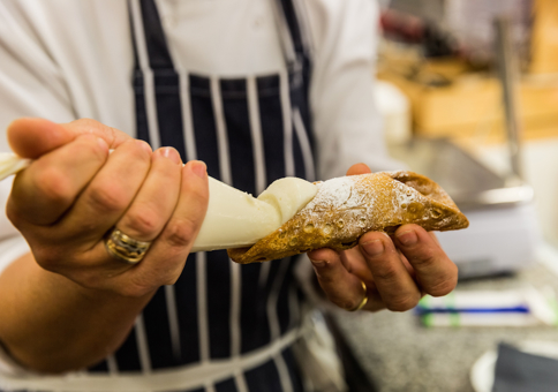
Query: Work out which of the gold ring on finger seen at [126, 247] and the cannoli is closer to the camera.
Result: The gold ring on finger
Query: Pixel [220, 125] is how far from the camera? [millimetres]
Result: 453 mm
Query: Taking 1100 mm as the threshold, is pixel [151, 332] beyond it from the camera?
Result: No
